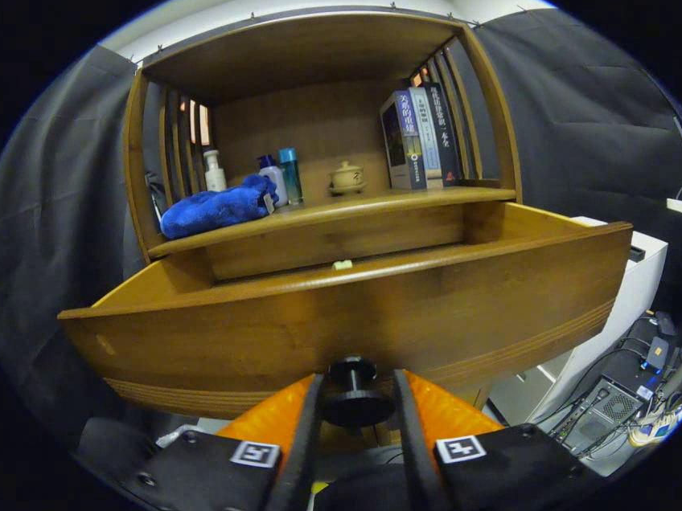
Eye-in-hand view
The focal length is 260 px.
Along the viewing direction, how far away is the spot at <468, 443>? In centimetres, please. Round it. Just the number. 5
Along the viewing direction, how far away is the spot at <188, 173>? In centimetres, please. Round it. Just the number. 48
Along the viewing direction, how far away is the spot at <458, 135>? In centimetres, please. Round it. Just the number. 44
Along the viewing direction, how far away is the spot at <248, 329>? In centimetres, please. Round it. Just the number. 13
